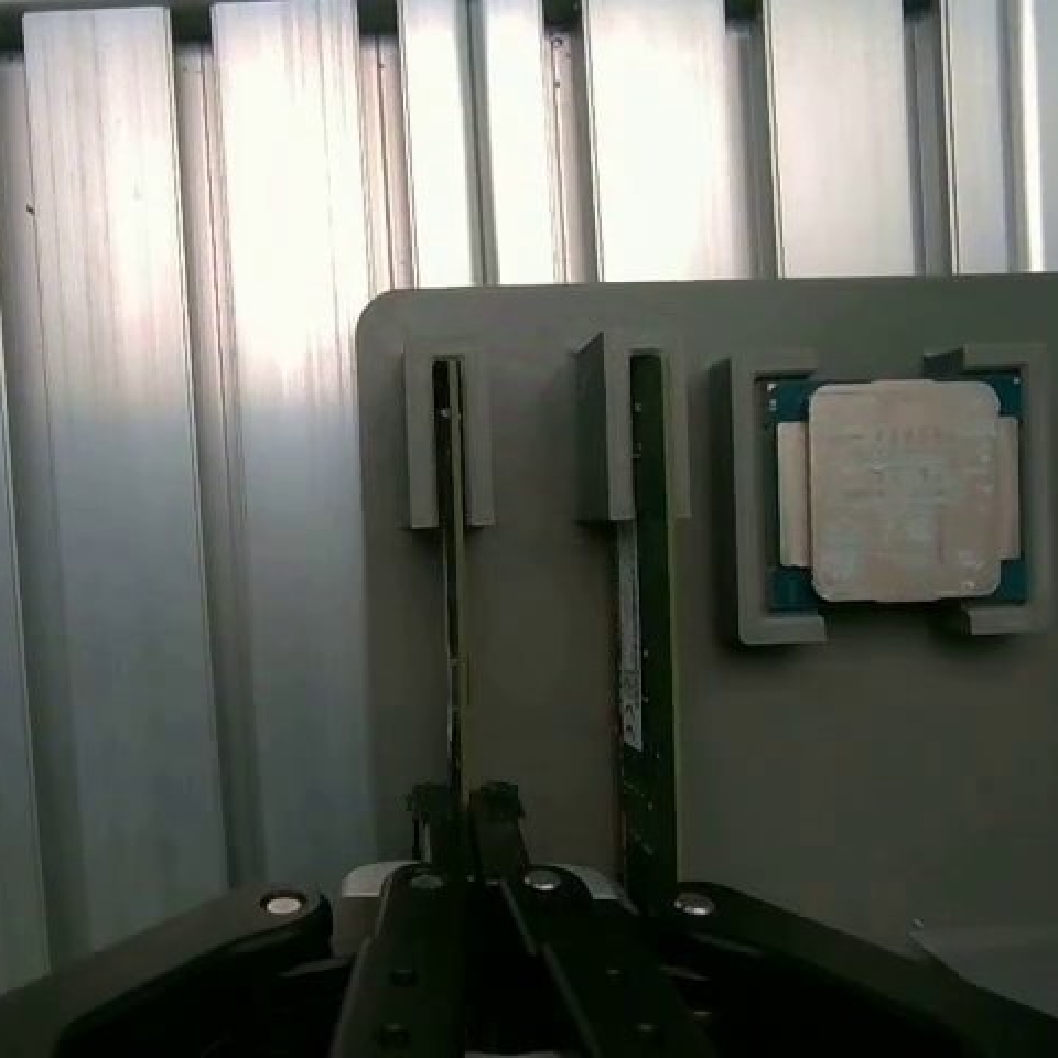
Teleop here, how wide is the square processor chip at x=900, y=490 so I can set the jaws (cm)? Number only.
3.9

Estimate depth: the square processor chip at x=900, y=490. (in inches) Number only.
6.6

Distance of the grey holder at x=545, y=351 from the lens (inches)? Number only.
7.1

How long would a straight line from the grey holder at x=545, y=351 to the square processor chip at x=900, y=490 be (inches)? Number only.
2.9

